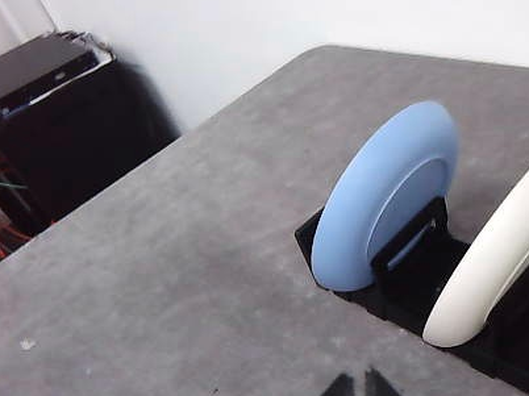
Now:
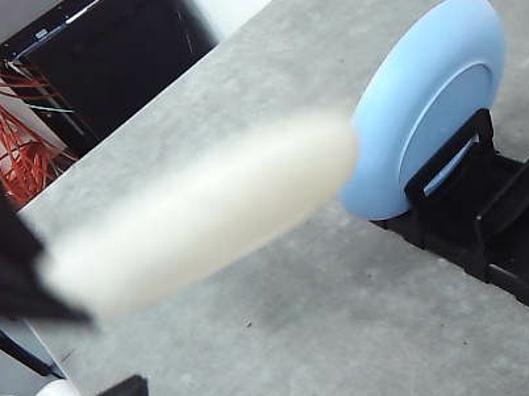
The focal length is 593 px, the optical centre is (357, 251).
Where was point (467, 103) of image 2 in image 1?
[426, 192]
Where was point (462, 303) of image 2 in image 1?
[421, 369]
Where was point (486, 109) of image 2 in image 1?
[441, 198]
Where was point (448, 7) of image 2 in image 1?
[413, 109]
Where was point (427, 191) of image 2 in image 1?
[390, 266]
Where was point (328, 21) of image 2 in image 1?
[294, 116]
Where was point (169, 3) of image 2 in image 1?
[133, 91]
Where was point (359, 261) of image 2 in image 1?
[324, 330]
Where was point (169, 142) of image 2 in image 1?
[137, 217]
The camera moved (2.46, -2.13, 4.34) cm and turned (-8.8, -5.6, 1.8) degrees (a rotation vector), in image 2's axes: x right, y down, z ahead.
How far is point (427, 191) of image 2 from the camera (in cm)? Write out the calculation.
Match in image 1: (390, 266)
Lens distortion: small
Corrected for the turn = (390, 266) rotated by (8.8, 5.6, -1.8) degrees = (448, 172)
Disparity in x = 448 - 427 = 21 px
Pixels from centre = 448 - 357 = 91 px
Depth = (focal length * move right - pixels from centre * move ahead) / disparity = (593 * 2.46 - 91 * 4.34) / 21 = (1458.78 - 394.94) / 21 = 1063.84 / 21 = 50.7 cm
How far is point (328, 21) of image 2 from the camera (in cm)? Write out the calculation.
Match in image 1: (294, 116)
Lens distortion: small
Corrected for the turn = (294, 116) rotated by (8.8, 5.6, -1.8) degrees = (345, 18)
Disparity in x = 345 - 328 = 17 px
Pixels from centre = 345 - 357 = -12 px
Depth = (focal length * move right - pixels from centre * move ahead) / disparity = (593 * 2.46 - (-12) * 4.34) / 17 = (1458.78 - (-52.08)) / 17 = 1510.86 / 17 = 88.9 cm
